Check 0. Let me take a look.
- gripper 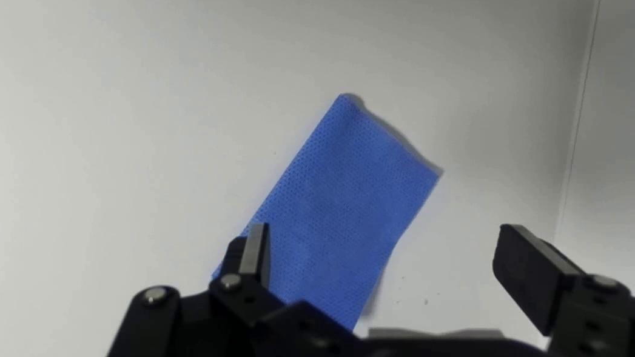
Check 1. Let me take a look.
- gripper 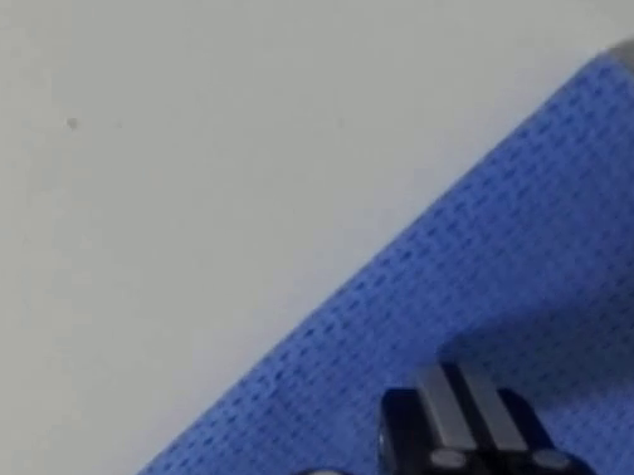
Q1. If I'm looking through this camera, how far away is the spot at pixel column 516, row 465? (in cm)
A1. ~13.2 centimeters.

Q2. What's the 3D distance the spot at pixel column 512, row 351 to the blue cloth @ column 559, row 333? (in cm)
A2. ~0.9 centimeters.

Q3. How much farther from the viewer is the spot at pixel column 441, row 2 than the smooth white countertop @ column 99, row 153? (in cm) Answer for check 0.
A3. ~10.2 centimeters.

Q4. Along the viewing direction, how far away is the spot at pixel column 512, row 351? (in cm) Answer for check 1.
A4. ~17.6 centimeters.

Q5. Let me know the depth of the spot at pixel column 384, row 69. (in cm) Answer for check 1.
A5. ~17.9 centimeters.

